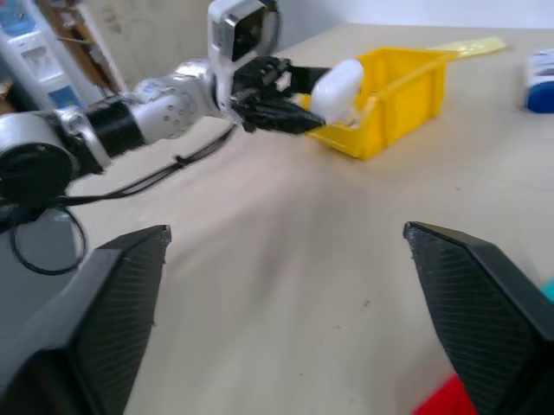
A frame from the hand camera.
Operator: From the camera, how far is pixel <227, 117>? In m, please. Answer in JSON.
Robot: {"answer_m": 0.351}
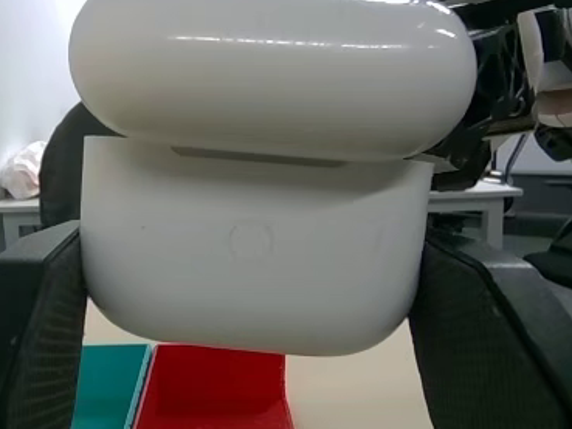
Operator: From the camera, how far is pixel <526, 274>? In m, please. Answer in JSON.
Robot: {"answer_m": 0.080}
